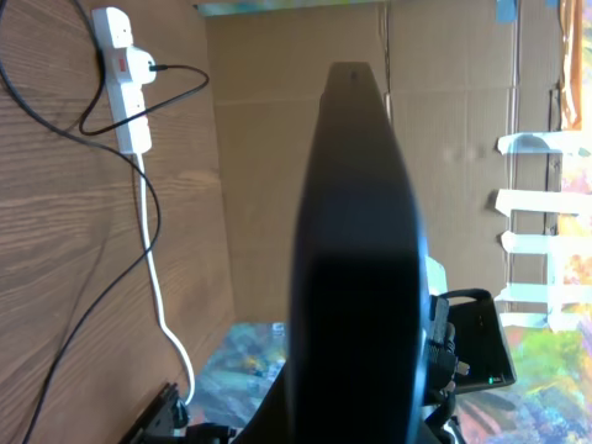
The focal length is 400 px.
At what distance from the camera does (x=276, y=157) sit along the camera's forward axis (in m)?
1.050

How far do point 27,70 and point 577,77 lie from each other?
1081 millimetres

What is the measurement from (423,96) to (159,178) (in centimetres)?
64.4

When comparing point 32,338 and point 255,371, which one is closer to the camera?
point 32,338

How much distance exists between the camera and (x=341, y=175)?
62mm

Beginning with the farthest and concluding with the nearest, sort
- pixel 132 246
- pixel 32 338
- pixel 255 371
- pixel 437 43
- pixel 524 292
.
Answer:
pixel 255 371 → pixel 524 292 → pixel 437 43 → pixel 132 246 → pixel 32 338

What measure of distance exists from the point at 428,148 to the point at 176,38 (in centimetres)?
62.7

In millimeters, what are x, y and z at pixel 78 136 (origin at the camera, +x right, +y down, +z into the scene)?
(-283, -112, 543)

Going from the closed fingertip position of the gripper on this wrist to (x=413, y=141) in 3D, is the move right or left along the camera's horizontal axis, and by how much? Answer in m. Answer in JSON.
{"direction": "right", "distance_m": 0.291}

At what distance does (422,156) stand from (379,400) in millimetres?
1010

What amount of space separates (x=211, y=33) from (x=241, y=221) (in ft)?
1.569

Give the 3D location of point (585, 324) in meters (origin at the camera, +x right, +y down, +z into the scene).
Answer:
(0.780, 0.278, 1.015)

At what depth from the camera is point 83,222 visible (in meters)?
0.546

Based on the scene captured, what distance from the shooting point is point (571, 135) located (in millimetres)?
929

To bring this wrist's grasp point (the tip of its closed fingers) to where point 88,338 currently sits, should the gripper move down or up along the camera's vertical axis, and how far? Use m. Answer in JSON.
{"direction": "down", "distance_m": 0.119}

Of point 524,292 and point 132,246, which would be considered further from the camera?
point 524,292

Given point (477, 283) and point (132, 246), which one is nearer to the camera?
point (132, 246)

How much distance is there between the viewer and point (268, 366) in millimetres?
1180

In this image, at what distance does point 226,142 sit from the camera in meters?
1.060

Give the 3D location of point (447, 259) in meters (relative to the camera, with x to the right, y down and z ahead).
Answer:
(0.402, 0.100, 1.036)

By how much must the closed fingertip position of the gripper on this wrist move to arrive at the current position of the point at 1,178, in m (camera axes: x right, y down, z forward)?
(-0.306, -0.079, 0.336)

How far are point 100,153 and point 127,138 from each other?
0.178ft

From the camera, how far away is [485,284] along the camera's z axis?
103.4 cm

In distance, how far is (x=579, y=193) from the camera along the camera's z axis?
95.3 cm

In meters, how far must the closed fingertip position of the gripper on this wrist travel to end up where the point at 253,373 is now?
1.177

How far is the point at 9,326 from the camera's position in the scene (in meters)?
0.430

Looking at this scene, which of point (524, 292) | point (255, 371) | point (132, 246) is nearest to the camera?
point (132, 246)
